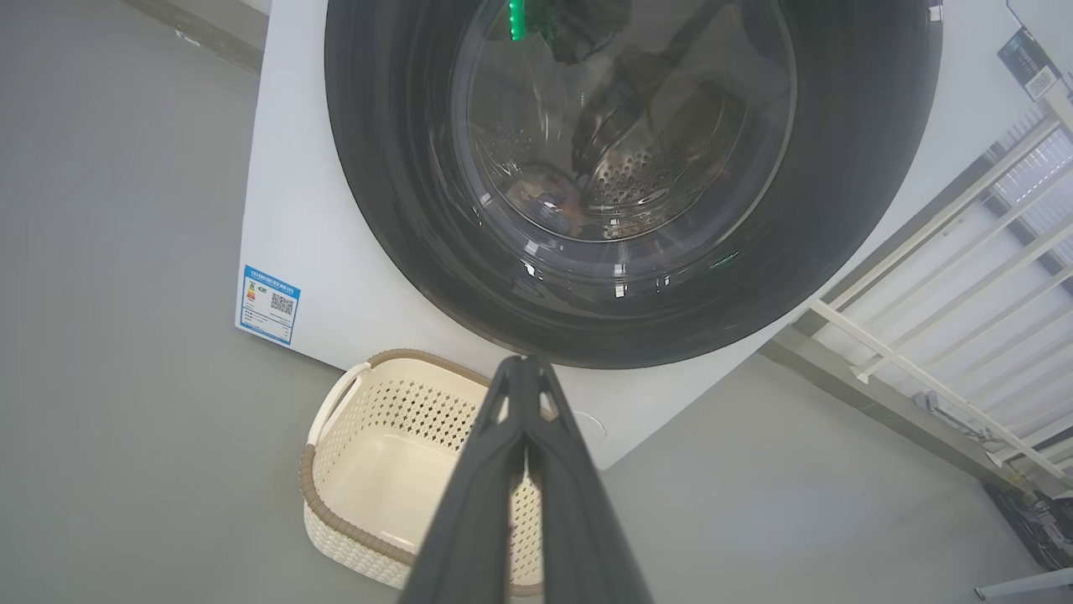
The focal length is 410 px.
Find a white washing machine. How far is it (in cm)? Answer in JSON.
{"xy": [579, 181], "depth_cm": 40.9}
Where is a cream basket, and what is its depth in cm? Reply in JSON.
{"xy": [396, 413], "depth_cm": 52.2}
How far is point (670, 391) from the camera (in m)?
0.52
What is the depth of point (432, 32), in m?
0.31
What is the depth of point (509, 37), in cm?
33.1
